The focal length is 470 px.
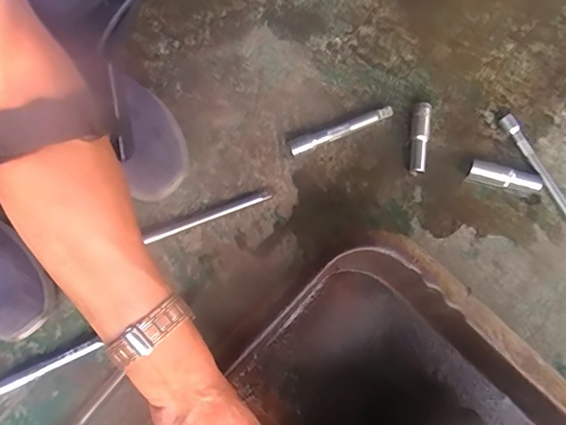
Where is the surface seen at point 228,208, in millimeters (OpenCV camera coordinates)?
(-61, -4, 532)

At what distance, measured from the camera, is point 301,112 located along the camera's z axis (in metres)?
0.558

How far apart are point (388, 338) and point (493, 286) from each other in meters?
0.130

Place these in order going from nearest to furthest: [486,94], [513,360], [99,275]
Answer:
[99,275] < [513,360] < [486,94]

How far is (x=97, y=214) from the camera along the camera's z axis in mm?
281

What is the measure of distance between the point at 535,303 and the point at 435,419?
17.3cm

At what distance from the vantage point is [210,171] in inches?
21.53

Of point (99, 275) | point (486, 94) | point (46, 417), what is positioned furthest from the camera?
point (486, 94)

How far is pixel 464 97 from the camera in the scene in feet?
1.805

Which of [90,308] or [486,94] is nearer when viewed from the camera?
[90,308]

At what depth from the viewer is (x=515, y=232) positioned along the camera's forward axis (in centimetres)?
51.7

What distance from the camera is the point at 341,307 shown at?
0.496 meters

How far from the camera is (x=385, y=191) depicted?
52.8 centimetres

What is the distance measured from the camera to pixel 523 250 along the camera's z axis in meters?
0.513

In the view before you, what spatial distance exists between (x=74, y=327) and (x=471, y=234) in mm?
450

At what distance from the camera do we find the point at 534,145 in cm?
53.3

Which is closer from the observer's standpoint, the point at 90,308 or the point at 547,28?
the point at 90,308

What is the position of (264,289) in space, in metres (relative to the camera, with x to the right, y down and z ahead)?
(-0.021, 0.086, 0.518)

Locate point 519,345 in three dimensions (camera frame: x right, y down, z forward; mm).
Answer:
(205, 115, 390)

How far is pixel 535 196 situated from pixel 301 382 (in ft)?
1.095

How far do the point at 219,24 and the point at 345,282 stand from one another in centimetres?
34.7

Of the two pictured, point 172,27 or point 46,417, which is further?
point 172,27

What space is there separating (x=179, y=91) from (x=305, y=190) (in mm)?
195
